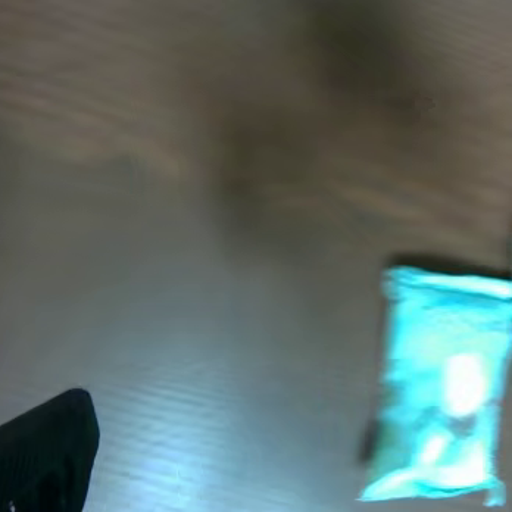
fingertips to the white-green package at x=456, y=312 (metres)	0.179
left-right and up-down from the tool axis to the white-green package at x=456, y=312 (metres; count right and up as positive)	(0.073, -0.073)
